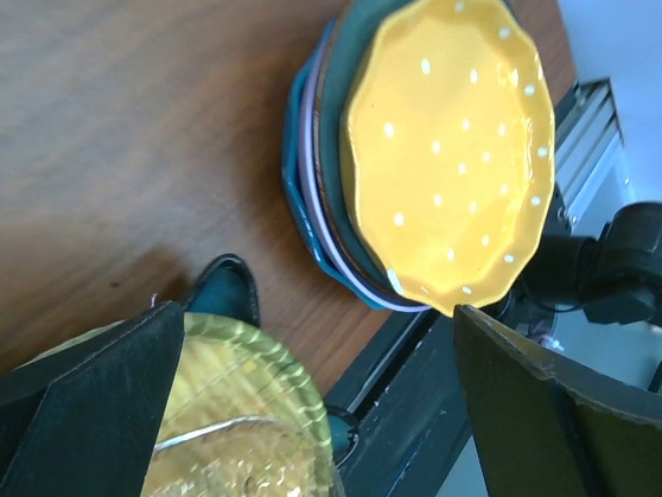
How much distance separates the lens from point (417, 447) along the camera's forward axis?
0.353 metres

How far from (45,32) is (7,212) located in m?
0.077

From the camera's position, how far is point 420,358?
13.94 inches

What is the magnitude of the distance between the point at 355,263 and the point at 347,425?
0.092m

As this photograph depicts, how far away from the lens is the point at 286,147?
0.820 ft

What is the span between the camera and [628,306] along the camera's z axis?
328 mm

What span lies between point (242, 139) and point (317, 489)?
186mm

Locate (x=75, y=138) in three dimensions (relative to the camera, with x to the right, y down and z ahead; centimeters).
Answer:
(-11.2, -4.8, 20.2)

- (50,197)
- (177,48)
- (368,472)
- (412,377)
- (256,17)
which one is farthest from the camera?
(412,377)

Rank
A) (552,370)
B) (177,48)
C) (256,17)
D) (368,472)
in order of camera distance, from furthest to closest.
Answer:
(368,472)
(256,17)
(177,48)
(552,370)

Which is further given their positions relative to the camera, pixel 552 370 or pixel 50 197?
pixel 50 197

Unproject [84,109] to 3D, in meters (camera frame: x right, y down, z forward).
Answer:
(-0.109, -0.061, 0.204)

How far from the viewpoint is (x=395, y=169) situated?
0.260 metres

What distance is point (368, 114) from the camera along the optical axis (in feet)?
0.793

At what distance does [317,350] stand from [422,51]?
0.190 meters

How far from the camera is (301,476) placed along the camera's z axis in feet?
0.753

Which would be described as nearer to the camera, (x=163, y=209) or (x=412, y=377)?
(x=163, y=209)

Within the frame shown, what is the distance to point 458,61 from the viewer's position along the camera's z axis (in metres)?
0.279

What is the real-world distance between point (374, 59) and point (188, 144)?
0.335 feet

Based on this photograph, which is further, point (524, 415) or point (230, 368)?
point (230, 368)

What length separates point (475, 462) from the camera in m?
0.401

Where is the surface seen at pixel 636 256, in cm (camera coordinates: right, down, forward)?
(21.5, 0.6, 31.8)

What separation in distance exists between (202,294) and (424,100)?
0.167 metres
